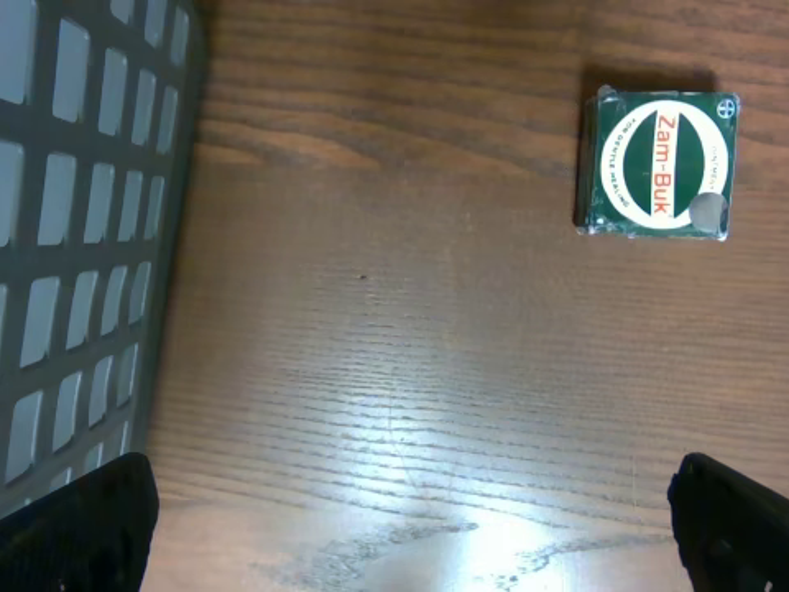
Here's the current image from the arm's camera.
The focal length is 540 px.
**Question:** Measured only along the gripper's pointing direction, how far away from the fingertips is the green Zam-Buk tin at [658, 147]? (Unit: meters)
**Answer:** 0.168 m

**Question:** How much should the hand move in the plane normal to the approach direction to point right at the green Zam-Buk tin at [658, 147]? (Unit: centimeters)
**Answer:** right by 11.0 cm, then up by 2.9 cm

